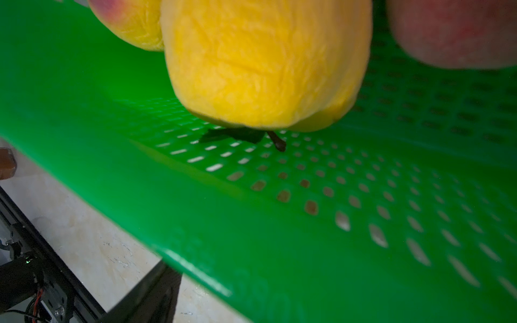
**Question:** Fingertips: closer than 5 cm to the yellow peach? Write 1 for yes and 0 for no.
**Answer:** 0

